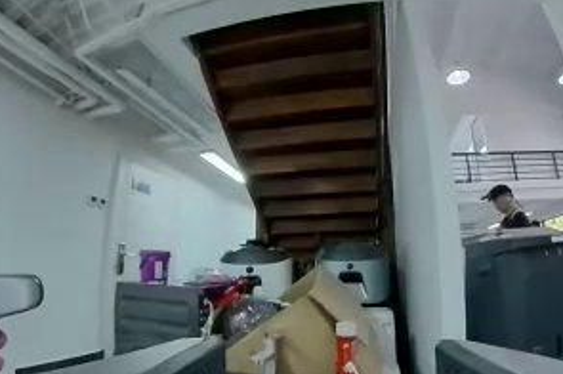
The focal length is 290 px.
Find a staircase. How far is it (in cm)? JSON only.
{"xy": [294, 83], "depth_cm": 199.5}
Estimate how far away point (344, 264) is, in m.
1.87
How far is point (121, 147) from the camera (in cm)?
257.8
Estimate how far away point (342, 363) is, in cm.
76.5
